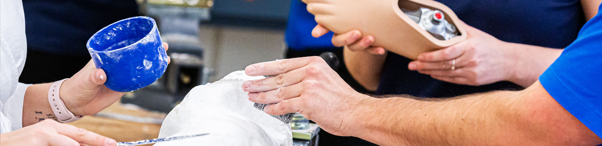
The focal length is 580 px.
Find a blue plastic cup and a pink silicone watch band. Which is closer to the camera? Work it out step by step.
Blue plastic cup: pixel (129, 53), depth: about 79.9 cm
Pink silicone watch band: pixel (59, 104), depth: about 98.9 cm
Depths: 79.9 < 98.9
Closer to the camera: blue plastic cup
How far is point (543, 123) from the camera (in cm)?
78.0
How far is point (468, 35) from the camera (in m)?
1.08
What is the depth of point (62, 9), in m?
1.45
